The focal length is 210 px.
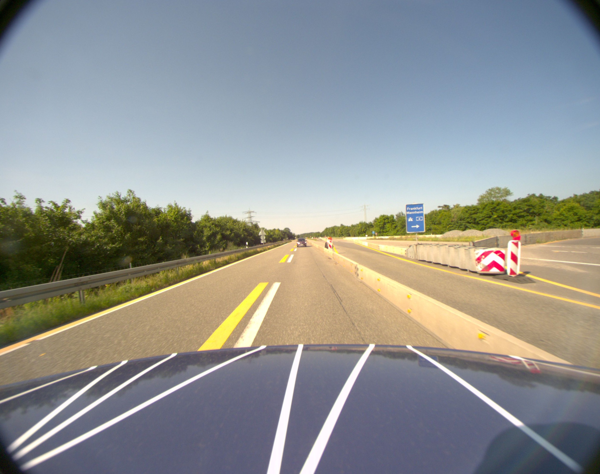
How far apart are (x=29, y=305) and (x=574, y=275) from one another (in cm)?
1428

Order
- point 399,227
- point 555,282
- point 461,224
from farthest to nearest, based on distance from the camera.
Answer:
point 399,227, point 461,224, point 555,282

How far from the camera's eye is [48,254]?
7.97m

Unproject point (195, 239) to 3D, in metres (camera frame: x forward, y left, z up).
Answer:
(20.38, 10.27, 0.02)

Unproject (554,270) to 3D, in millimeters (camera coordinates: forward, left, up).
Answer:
(7525, -9035, -1108)

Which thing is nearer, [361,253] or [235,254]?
[235,254]

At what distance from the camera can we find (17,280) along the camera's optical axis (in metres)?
6.98

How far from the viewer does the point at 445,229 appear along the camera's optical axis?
5839 centimetres

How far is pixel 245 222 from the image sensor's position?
3915cm

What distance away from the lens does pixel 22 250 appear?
7730 millimetres

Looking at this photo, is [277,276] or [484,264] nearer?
[484,264]

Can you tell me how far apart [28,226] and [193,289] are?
25.8 feet

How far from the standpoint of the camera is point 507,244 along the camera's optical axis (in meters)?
14.8

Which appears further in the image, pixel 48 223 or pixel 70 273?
pixel 48 223

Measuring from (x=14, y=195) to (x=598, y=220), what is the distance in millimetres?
71761

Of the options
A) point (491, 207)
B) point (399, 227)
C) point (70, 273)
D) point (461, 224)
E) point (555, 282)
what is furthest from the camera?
point (399, 227)

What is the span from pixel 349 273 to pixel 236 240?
2363 cm

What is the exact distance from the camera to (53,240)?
8792 millimetres

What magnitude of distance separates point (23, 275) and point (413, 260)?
16.7m

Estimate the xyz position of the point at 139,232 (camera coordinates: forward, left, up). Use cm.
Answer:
(1317, 1011, 40)

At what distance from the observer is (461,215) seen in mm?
53702

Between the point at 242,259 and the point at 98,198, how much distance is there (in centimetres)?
952

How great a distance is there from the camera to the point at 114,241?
449 inches
